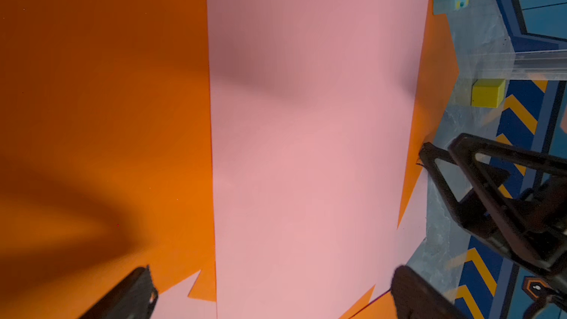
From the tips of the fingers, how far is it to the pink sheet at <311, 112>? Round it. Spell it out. Nine centimetres
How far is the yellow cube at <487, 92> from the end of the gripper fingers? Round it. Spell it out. Forty centimetres
